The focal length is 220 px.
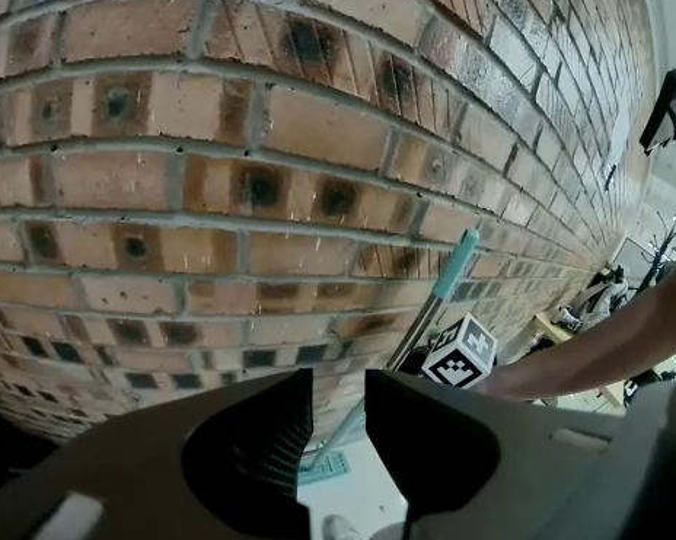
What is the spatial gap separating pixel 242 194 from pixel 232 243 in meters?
0.05

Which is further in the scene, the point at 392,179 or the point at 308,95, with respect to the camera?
the point at 392,179

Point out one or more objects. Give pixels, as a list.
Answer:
- pole [447,284]

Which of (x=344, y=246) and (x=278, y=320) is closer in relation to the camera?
(x=344, y=246)

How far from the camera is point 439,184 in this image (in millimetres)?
232

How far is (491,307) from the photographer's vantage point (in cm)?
52.2

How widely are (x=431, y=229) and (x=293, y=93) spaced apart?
0.22 meters

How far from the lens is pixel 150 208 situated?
0.479ft

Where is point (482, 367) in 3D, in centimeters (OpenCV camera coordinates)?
(18.5, 12.5, 23.8)

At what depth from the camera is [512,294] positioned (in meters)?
0.54

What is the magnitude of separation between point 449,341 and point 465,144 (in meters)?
0.25

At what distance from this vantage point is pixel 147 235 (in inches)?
6.15

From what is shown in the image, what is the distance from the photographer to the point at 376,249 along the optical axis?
10.17 inches

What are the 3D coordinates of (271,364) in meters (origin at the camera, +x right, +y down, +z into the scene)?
(-0.104, 0.150, 0.323)

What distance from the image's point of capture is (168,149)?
0.13 meters

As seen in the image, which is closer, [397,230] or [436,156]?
[436,156]

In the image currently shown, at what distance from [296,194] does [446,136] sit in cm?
17.0

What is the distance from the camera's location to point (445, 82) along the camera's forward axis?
0.532 feet
